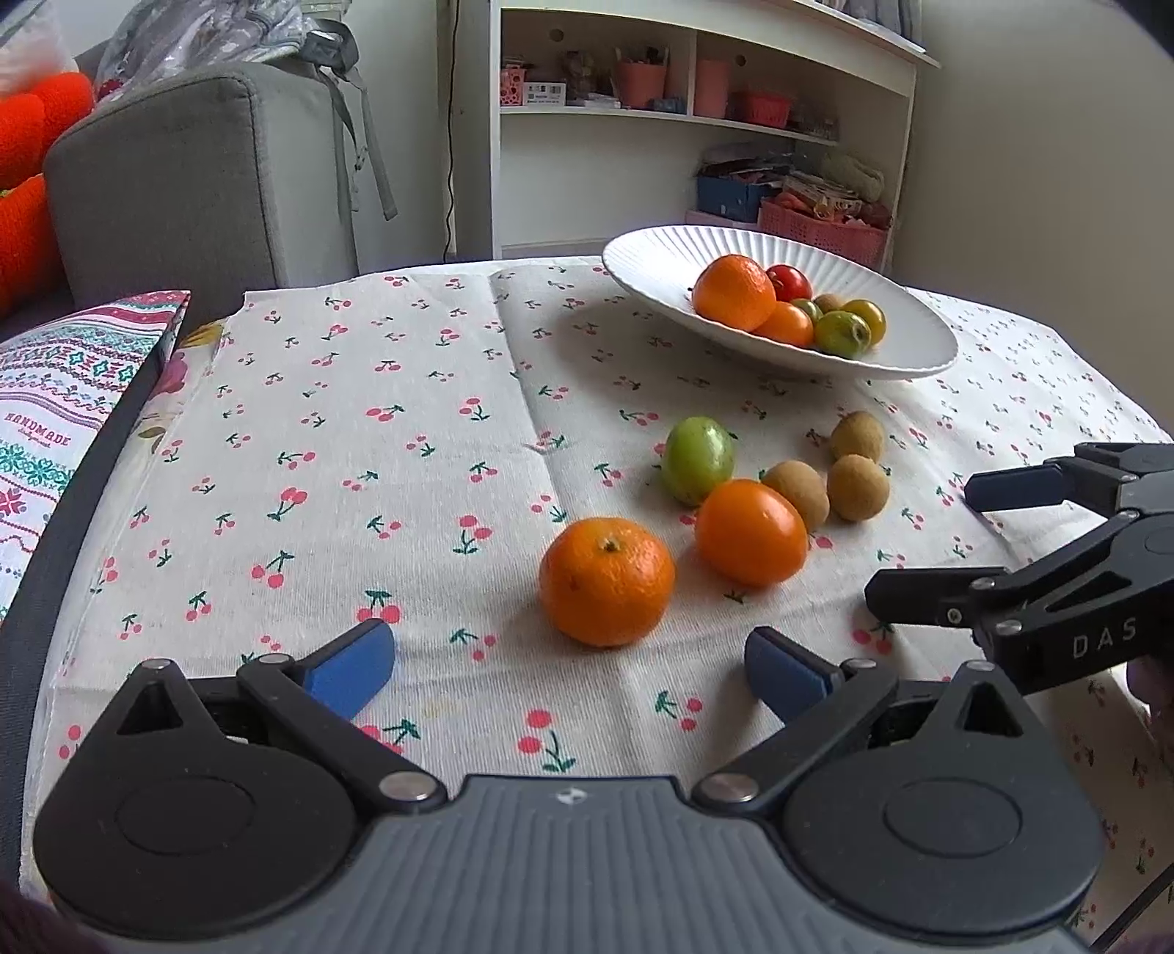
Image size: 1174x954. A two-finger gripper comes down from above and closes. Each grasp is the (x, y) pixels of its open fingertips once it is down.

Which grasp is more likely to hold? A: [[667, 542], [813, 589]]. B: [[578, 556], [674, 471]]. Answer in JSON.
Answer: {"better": "A", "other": "misses"}

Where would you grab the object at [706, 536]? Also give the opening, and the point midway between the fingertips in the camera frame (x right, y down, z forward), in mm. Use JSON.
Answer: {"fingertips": [[668, 523], [819, 591]], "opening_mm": 55, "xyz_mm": [56, 18, 171]}

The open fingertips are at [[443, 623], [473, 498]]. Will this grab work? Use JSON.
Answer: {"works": false, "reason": "misses"}

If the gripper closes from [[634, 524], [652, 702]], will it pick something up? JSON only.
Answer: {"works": true}

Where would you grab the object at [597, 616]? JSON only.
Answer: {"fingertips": [[520, 650], [679, 558]]}

